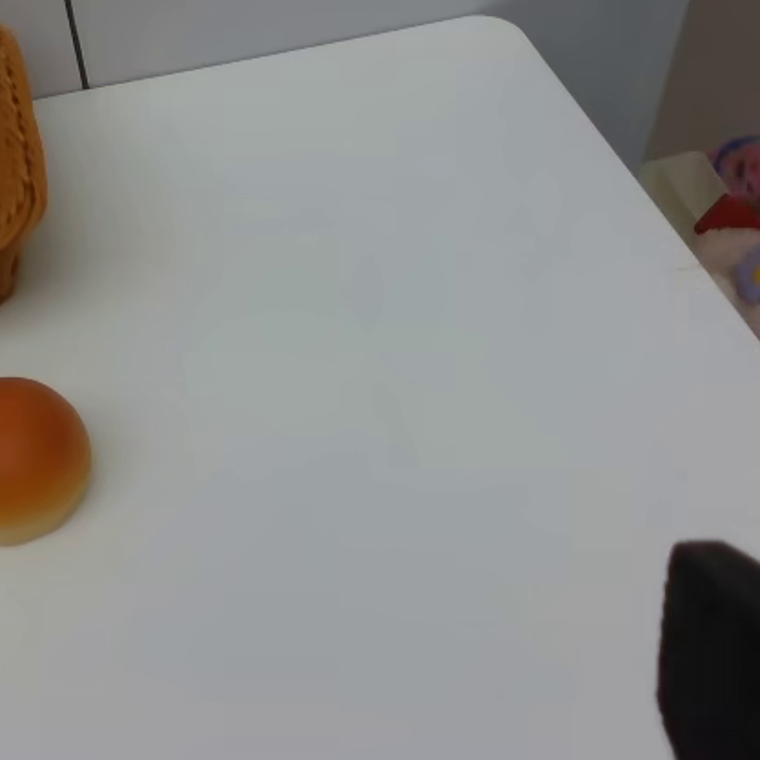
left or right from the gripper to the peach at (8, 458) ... Left
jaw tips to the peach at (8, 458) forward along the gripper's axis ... 28.6 cm
